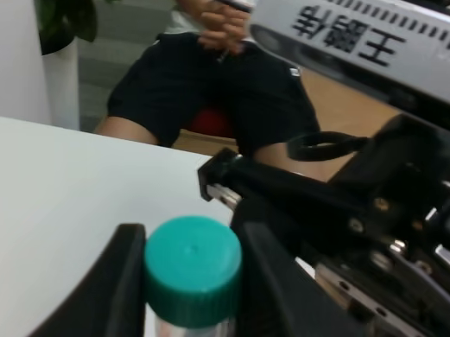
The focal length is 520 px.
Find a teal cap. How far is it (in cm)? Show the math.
Pixel: (193, 257)
Endpoints: (145, 272), (239, 272)
Size in pixels = 239 - 145 = 94 px
True size ≈ 1.8 cm
Depth = focal length · true size / size in pixels = 520 · 1.8 / 94 = 10.0 cm
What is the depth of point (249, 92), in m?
1.082
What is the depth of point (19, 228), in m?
0.575
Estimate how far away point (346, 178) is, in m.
0.201
